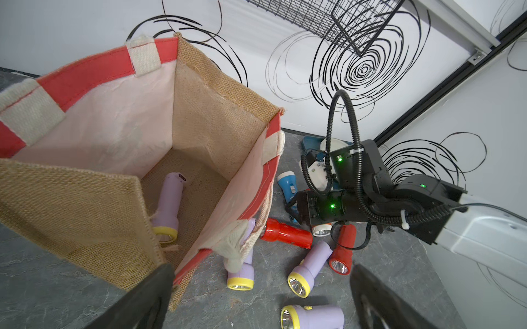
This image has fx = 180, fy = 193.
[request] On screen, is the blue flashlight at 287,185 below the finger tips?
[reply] no
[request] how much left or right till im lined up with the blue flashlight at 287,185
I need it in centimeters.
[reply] right 6.8 cm
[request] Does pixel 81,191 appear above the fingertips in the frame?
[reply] yes
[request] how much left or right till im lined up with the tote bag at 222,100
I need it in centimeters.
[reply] left 5.9 cm
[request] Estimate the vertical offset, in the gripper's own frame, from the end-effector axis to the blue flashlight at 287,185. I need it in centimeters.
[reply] down 17.3 cm
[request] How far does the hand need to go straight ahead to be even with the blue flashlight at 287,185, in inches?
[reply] 13.8 in
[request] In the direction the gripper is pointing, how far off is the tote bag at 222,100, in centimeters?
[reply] 22.8 cm
